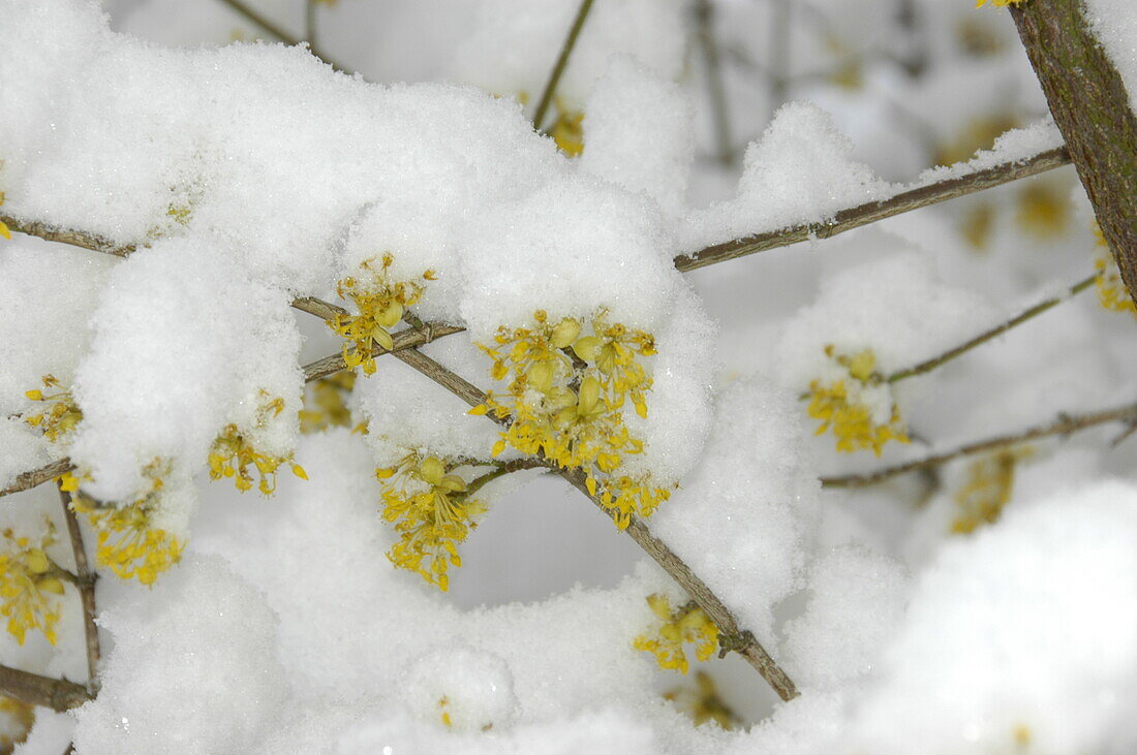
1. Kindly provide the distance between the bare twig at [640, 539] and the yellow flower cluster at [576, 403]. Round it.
3 centimetres.
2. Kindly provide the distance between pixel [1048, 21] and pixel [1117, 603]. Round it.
9 centimetres.
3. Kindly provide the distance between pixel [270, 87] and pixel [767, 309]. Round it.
15 centimetres.
